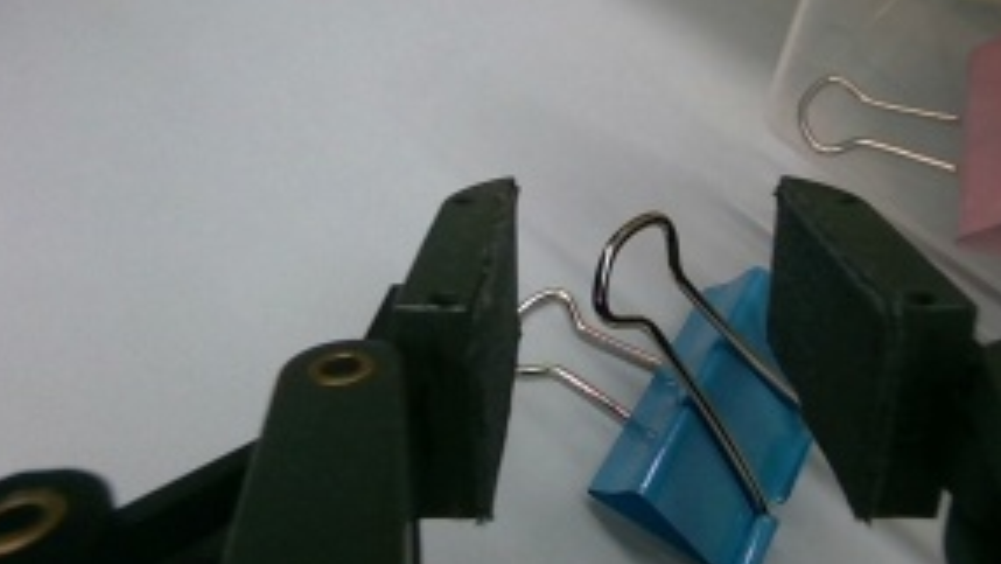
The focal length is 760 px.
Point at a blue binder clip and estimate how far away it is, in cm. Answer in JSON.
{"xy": [670, 481], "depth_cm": 10.8}
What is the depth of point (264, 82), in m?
0.168
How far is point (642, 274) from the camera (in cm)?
14.5
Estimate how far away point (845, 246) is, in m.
0.079
